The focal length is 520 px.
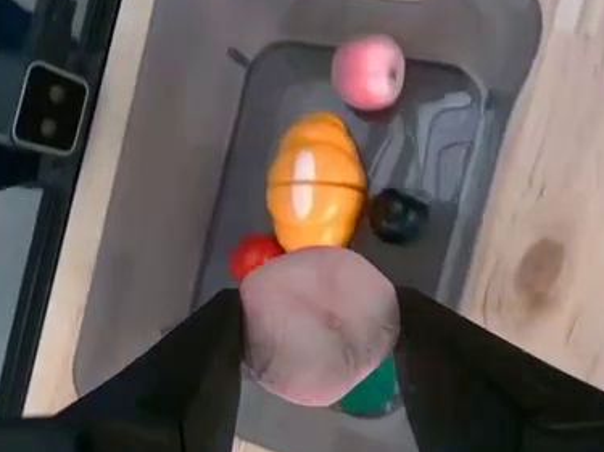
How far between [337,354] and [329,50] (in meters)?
0.20

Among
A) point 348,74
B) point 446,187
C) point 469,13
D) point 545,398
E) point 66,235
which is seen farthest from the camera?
point 66,235

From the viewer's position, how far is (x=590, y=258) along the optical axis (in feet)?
0.78

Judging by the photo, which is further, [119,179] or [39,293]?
[39,293]

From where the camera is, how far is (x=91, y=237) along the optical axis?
299mm

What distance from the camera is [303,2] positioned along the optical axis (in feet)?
0.75

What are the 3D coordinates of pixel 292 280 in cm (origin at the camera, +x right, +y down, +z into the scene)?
(-0.2, 1.0, 9.9)

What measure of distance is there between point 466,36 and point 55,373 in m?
0.28

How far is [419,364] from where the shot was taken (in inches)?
3.47

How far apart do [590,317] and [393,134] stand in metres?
0.12

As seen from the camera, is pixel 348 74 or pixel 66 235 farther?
pixel 66 235

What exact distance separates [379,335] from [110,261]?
14.9cm

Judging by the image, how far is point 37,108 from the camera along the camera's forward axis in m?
0.26

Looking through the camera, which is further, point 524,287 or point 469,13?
point 524,287

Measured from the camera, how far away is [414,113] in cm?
25.6

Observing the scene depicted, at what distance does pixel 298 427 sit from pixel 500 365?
214 millimetres

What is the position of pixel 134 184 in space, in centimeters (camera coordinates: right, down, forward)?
(-7.1, -1.8, 21.9)

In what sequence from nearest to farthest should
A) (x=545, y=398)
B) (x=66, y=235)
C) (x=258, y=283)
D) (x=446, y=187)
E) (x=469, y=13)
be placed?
(x=545, y=398), (x=258, y=283), (x=469, y=13), (x=446, y=187), (x=66, y=235)

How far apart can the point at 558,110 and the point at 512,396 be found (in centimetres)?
21.2

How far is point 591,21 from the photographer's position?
239mm

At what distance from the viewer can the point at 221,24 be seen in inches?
9.47

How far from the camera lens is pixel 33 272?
0.31 metres

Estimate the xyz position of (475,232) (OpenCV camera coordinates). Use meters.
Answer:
(0.081, 0.003, 0.249)
